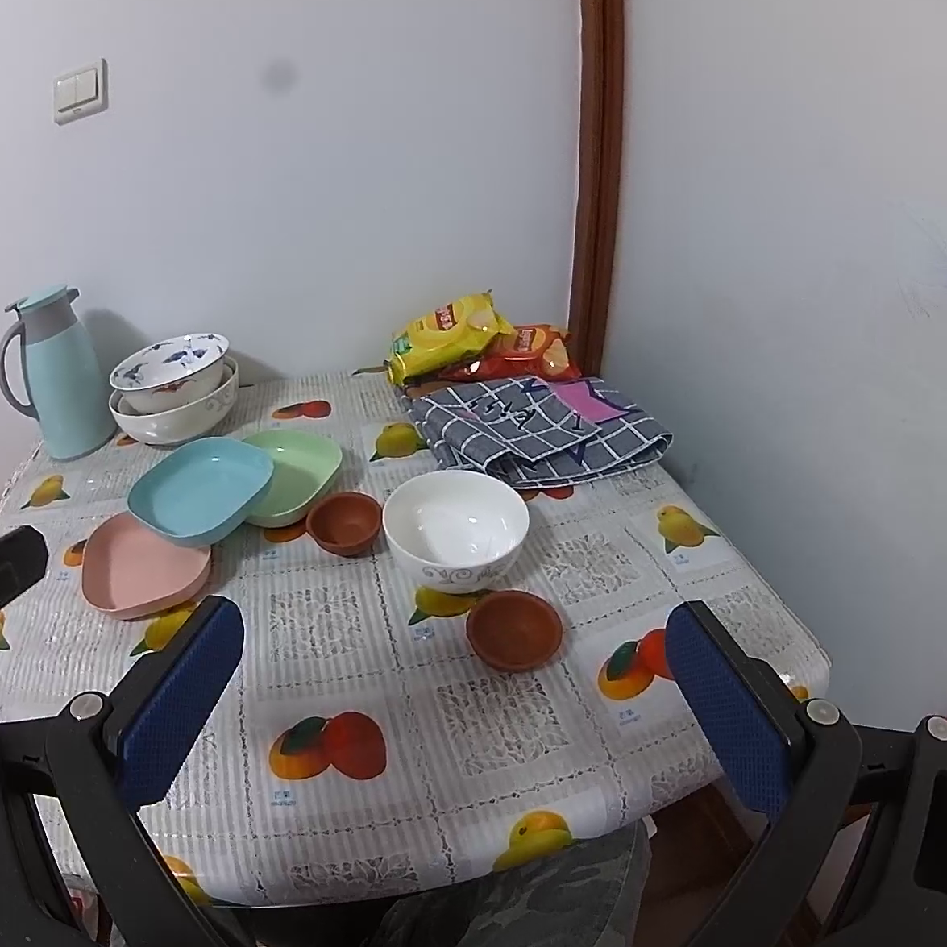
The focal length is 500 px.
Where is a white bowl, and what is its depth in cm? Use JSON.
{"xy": [455, 530], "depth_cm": 45.9}
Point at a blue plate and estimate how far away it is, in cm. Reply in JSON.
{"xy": [196, 494], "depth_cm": 46.0}
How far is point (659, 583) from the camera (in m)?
0.41
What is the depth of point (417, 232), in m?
0.71
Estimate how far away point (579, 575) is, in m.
0.42
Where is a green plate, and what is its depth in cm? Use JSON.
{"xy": [308, 461], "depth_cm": 56.1}
